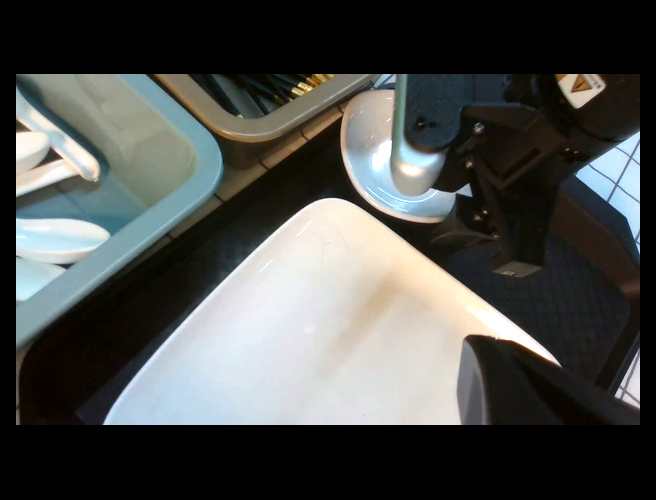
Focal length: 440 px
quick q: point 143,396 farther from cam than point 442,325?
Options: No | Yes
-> No
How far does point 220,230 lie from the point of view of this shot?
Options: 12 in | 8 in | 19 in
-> 12 in
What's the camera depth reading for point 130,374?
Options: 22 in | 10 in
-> 10 in
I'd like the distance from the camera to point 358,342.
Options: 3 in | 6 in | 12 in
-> 12 in
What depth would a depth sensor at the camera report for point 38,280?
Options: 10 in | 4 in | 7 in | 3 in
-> 10 in
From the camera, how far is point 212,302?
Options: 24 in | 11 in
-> 11 in
